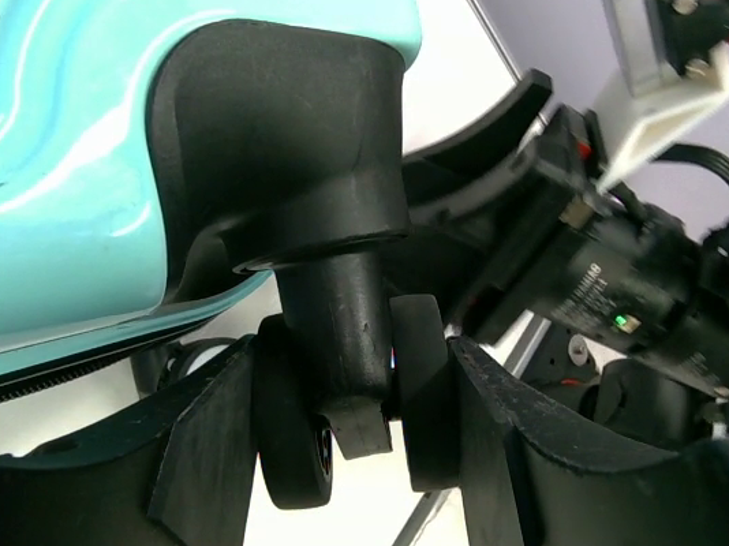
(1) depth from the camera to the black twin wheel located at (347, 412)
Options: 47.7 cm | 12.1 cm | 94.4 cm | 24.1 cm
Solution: 12.1 cm
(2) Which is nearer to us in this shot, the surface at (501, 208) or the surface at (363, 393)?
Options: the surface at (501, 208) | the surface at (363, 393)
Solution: the surface at (363, 393)
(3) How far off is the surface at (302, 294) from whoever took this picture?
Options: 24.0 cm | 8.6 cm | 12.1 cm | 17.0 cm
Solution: 12.1 cm
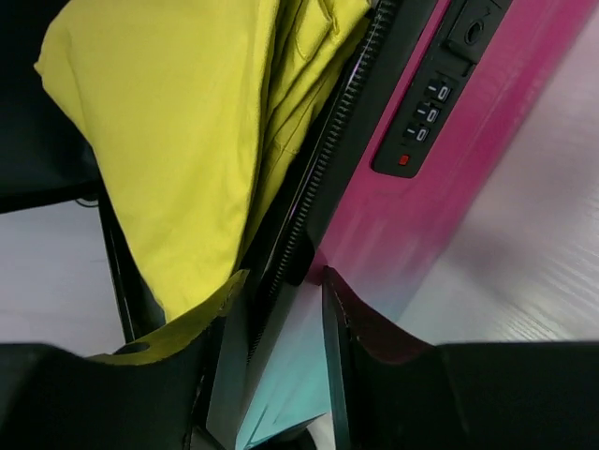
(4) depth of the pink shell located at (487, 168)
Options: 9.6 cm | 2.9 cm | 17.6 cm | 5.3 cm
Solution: 17.6 cm
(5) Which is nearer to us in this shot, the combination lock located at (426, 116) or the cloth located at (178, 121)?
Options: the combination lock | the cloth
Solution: the combination lock
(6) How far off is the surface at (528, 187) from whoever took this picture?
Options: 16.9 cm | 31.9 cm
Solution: 16.9 cm
